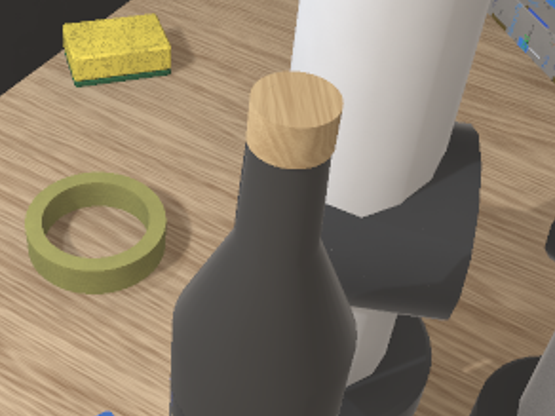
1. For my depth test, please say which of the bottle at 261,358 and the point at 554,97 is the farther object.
the point at 554,97
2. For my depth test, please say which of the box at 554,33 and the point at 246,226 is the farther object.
the box at 554,33
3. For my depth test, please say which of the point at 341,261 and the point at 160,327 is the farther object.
the point at 160,327
